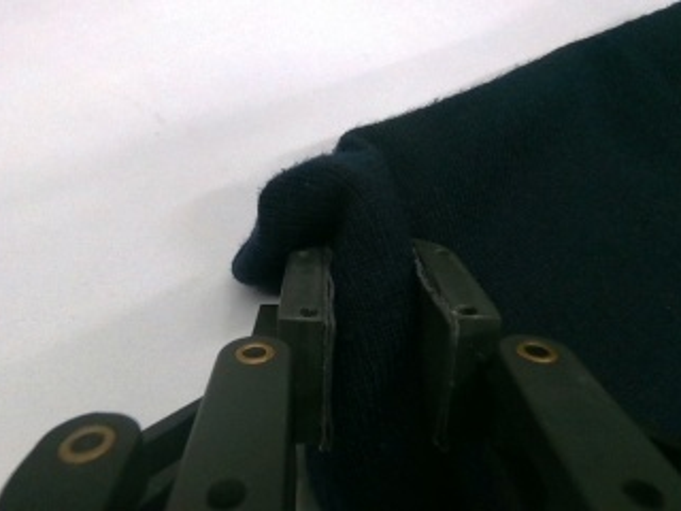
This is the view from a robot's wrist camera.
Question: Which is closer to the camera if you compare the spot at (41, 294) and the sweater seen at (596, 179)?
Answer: the spot at (41, 294)

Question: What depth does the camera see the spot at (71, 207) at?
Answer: ~11.7 centimetres

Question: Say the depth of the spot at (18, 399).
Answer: ~9.3 centimetres

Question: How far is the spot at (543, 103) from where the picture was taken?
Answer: ~14.3 centimetres

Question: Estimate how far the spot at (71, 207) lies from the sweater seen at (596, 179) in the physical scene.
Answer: ~14.7 centimetres

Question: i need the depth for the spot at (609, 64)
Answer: ~16.3 centimetres

